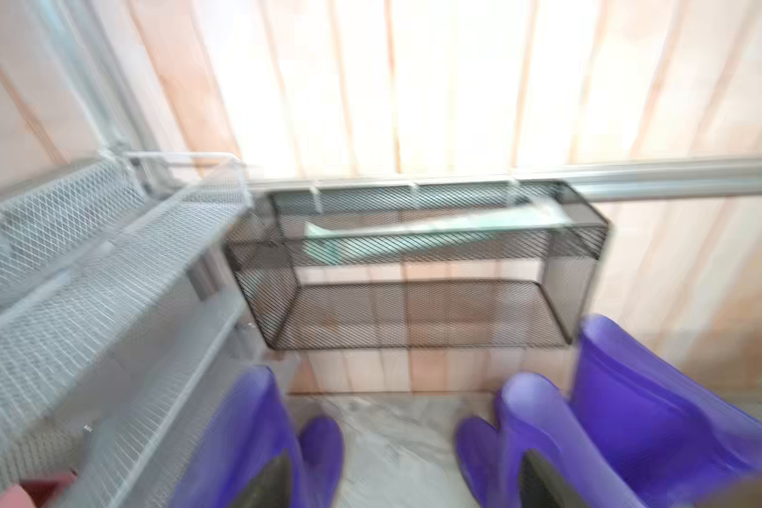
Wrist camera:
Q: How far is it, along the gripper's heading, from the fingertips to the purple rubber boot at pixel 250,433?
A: Approximately 12 centimetres
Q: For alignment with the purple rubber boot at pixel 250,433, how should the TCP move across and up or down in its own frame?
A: Left: 13 centimetres, then down: 13 centimetres
